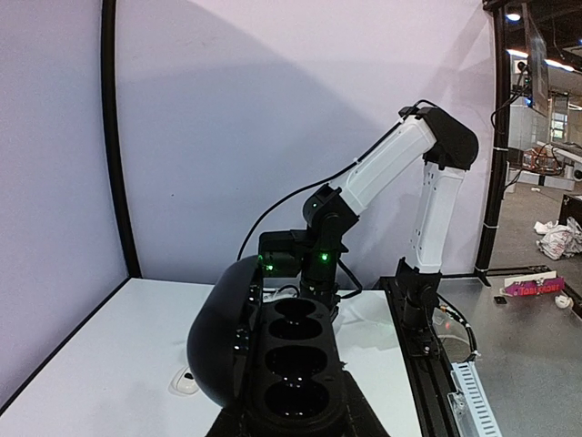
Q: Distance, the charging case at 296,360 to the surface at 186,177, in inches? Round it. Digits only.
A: 30
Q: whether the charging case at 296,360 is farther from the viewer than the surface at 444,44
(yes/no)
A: no
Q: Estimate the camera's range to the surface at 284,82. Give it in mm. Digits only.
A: 671
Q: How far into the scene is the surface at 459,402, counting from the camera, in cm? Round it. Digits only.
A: 38
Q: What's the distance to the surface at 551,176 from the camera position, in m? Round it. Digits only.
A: 0.59
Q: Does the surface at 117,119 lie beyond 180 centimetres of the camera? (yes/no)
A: no
